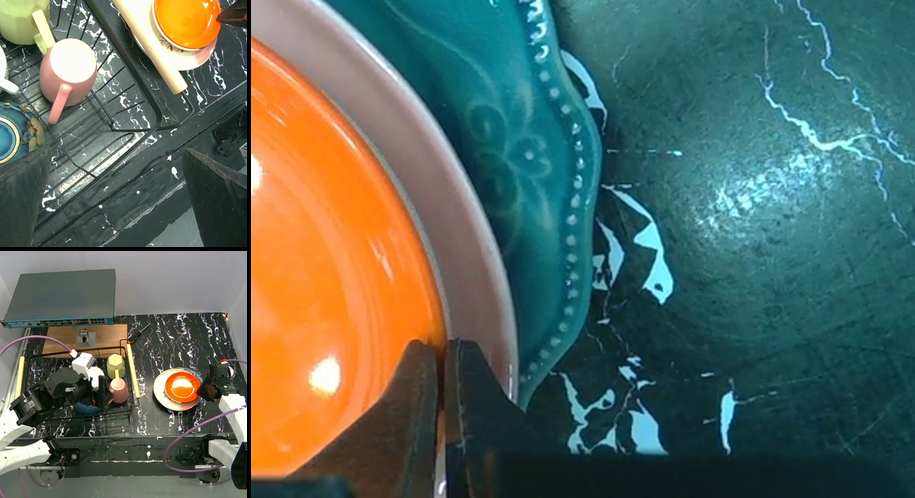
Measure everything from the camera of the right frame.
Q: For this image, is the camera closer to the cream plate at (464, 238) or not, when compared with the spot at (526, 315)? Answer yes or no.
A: Yes
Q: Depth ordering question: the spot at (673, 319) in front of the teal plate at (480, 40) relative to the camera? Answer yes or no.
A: No
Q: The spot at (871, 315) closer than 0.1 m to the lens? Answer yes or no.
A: No
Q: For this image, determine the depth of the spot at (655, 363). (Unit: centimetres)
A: 20.8
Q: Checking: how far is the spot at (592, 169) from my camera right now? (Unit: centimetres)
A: 17.0
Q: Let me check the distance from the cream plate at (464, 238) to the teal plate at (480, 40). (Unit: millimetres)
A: 48
